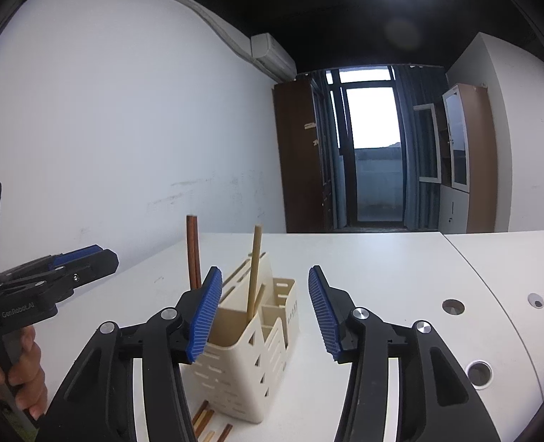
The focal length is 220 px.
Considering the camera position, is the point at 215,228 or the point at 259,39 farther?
the point at 259,39

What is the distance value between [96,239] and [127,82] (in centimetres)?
67.9

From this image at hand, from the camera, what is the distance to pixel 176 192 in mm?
1009

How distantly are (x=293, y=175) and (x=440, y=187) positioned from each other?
1.881 metres

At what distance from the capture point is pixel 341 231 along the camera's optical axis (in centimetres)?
292.2

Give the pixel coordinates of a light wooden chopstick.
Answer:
(254, 272)

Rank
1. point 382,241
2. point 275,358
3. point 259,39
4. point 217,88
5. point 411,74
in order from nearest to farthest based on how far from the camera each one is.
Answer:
point 275,358 < point 382,241 < point 217,88 < point 259,39 < point 411,74

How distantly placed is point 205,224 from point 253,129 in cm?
95.0

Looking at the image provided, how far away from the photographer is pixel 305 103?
1.937m

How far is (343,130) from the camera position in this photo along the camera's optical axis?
2775 mm

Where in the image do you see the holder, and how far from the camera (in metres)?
(237, 383), 0.159 metres

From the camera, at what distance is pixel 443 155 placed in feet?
6.167

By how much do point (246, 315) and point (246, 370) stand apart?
2.09 inches

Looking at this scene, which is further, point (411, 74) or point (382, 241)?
point (411, 74)

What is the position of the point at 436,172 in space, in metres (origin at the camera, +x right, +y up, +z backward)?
(2.060, 0.607, -2.108)

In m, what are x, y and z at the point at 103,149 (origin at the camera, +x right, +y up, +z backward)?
(-0.647, 0.276, -0.625)

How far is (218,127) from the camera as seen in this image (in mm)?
1296

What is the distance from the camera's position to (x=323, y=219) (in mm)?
2199

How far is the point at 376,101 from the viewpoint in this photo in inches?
97.05
